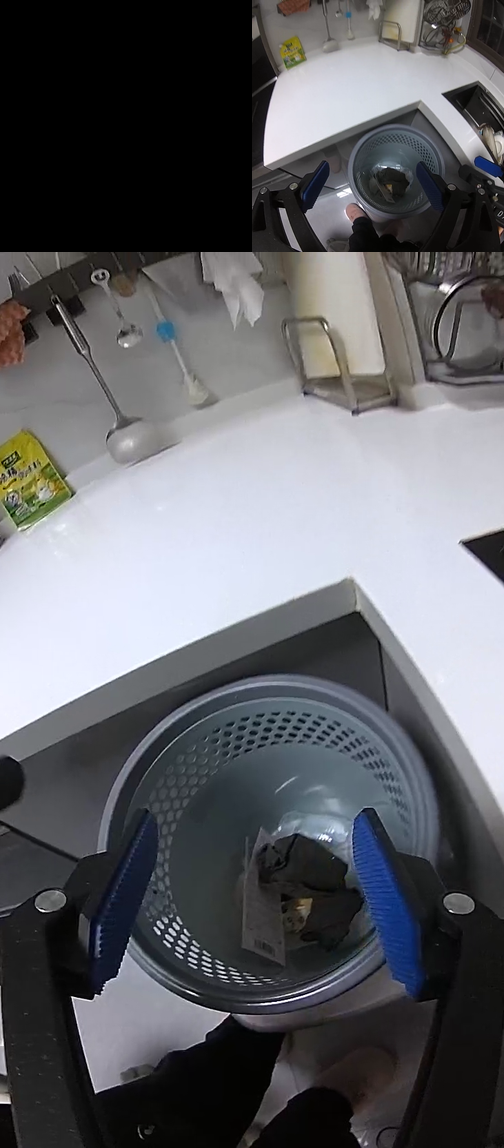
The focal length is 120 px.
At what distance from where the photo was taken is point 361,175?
376 mm

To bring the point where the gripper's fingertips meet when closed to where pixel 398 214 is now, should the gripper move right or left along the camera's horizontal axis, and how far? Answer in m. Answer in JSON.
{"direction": "right", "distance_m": 0.055}

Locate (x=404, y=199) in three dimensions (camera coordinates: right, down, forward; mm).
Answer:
(108, 282, 388)

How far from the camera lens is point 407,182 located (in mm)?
428

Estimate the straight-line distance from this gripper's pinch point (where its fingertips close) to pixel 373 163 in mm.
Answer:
388

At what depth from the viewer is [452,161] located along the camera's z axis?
309 mm

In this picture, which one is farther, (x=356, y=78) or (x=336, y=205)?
(x=336, y=205)

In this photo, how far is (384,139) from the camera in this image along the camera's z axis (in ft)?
1.279

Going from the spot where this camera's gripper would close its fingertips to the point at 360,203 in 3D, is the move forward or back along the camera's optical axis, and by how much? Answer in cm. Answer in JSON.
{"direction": "forward", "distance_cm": 10.5}

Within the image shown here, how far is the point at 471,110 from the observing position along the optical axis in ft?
1.833

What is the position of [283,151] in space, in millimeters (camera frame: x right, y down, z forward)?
(-231, 61, 220)

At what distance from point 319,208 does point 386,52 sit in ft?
4.052

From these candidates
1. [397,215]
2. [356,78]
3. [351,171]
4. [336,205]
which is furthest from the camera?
[336,205]

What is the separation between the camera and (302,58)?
491 mm

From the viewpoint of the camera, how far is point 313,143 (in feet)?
0.787

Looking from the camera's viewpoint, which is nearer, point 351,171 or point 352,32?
point 351,171

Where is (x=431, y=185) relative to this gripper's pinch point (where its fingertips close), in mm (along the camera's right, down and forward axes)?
(49, 9, -49)

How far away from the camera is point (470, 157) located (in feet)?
0.746

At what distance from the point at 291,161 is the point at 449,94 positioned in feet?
1.751

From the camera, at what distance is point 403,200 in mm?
388

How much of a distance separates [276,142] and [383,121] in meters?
0.304

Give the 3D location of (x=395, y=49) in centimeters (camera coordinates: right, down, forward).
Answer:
(10.1, -43.0, 56.9)

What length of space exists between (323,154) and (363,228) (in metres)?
0.505

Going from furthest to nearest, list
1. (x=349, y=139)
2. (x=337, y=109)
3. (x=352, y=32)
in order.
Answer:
(x=352, y=32) → (x=349, y=139) → (x=337, y=109)

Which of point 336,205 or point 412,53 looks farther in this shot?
point 336,205

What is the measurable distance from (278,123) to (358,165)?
0.285 metres

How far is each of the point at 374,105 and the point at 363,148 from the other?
0.406 feet
